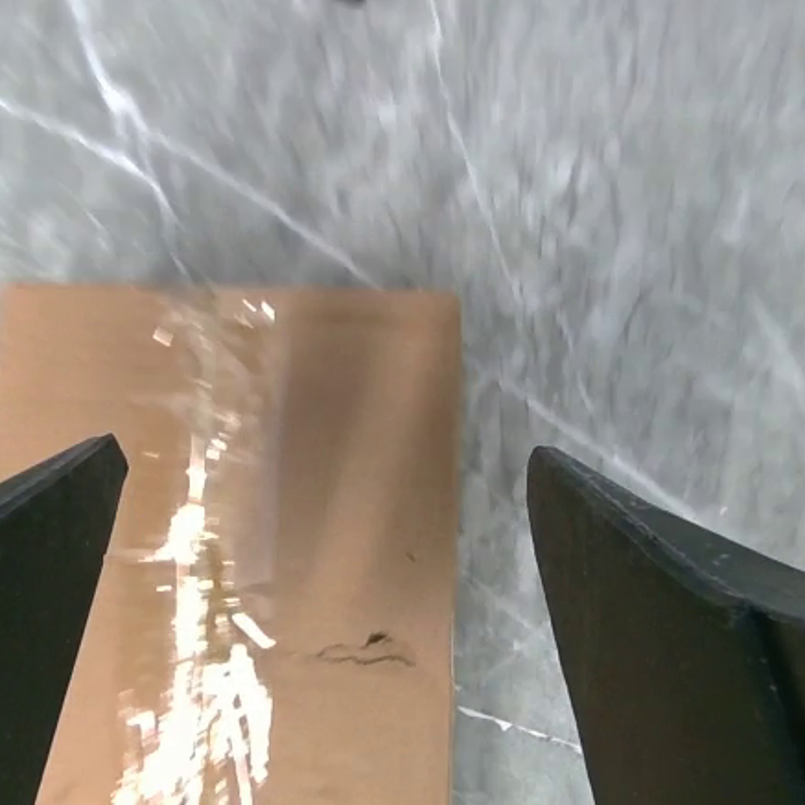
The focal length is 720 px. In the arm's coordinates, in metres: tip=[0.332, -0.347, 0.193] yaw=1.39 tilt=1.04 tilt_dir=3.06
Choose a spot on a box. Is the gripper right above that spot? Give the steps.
Box: pixel (264, 669)
Going straight down, the gripper lands at: (371, 468)
Error right in the image ≈ -0.033 m
Error up in the image ≈ -0.062 m
Image right, in the arm's axes = (cos(yaw), sin(yaw)) = (cos(1.39), sin(1.39)) = (0.180, 0.984)
Image up, in the arm's axes = (-sin(yaw), cos(yaw)) = (-0.984, 0.180)
Move = error right · image right + error up · image up = -0.033 · (0.180, 0.984) + (-0.062) · (-0.984, 0.180) = (0.055, -0.044) m
New position = tip + move = (0.332, -0.347) + (0.055, -0.044) = (0.387, -0.391) m
Length of the move = √(0.055² + (-0.044)²) = 0.070 m
Lined up (within 0.02 m)? 0.070 ≥ 0.02, so no
